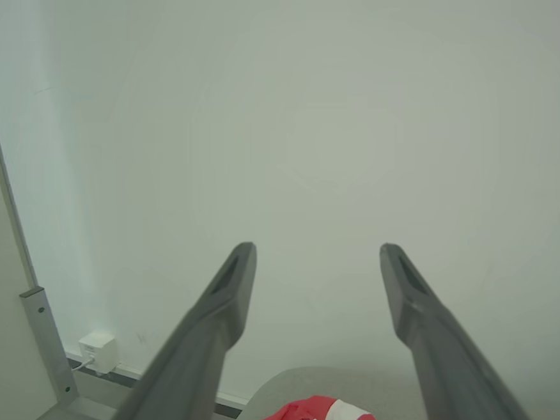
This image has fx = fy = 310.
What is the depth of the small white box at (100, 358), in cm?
82.2
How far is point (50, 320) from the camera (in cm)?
69.7
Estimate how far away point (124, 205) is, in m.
0.704
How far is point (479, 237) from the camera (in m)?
0.474
